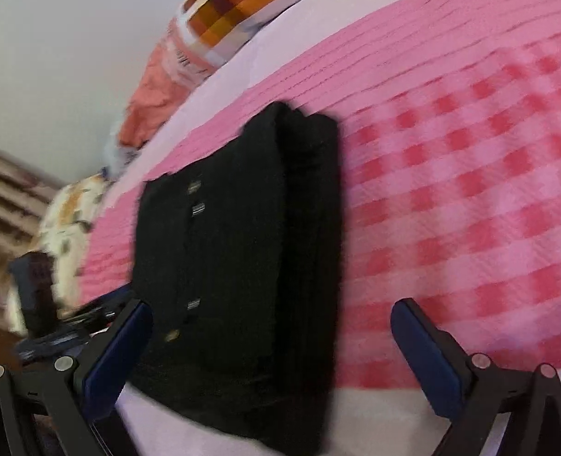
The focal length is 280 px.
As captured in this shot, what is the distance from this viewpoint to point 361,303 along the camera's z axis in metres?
0.126

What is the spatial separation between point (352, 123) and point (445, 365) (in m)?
0.154

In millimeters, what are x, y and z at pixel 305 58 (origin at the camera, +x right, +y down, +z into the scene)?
(27, -170, 250)

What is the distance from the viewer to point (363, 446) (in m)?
0.093

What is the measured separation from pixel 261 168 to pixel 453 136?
10.4cm

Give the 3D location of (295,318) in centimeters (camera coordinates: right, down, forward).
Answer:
(0.7, 4.2, 12.7)

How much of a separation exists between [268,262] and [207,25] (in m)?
0.427

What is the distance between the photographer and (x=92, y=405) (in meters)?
0.054

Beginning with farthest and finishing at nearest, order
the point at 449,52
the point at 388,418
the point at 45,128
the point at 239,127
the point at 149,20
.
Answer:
the point at 45,128
the point at 149,20
the point at 239,127
the point at 449,52
the point at 388,418

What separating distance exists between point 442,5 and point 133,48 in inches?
25.02

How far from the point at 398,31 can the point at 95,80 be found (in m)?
0.730

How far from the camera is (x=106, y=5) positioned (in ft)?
1.276

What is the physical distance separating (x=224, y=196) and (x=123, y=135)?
1.876 ft

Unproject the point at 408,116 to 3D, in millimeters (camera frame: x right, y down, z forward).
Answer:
(75, -64, 144)

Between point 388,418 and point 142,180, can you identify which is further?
point 142,180

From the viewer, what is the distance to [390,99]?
15.8 centimetres

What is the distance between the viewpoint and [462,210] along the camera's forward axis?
0.106 meters

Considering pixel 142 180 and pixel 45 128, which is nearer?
pixel 142 180

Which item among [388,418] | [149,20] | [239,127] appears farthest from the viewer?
[149,20]

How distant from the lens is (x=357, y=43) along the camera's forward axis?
0.203 m

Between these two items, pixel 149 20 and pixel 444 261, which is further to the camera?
pixel 149 20

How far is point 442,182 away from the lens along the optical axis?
11.7 cm

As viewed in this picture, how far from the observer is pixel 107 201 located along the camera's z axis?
2.173ft
